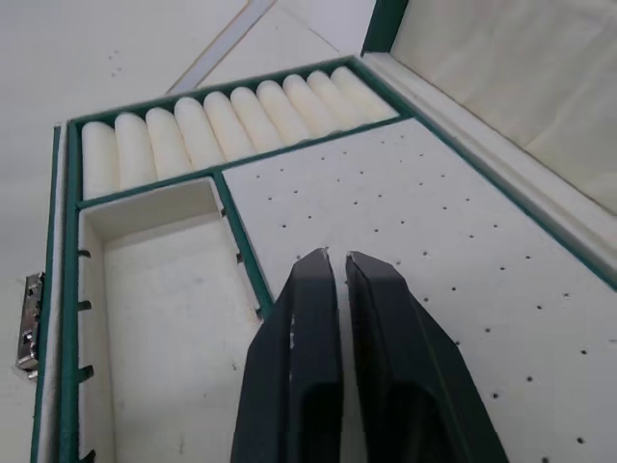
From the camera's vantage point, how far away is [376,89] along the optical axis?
197mm

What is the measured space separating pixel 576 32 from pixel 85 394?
0.197 meters

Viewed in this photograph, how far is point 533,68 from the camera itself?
0.498 ft

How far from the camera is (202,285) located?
0.130 m

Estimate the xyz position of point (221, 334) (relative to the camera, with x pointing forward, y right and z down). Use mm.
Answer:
(116, -26, 31)

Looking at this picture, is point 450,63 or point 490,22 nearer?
point 490,22

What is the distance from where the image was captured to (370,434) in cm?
7.1

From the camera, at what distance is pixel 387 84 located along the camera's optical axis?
19.5 centimetres

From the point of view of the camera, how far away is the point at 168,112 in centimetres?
19.3

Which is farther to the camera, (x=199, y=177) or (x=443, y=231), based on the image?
(x=199, y=177)

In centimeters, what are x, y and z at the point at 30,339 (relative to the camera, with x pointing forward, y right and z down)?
(10.6, -7.8, 3.0)

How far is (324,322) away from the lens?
66 mm

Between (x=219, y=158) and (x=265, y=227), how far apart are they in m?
0.048

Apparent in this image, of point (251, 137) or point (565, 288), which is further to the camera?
point (251, 137)

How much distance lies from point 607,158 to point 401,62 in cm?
12.5

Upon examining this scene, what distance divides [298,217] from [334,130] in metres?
0.059

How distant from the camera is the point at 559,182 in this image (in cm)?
14.4

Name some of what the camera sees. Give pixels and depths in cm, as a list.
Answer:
- perforated cream panel (425, 240): 12.2 cm
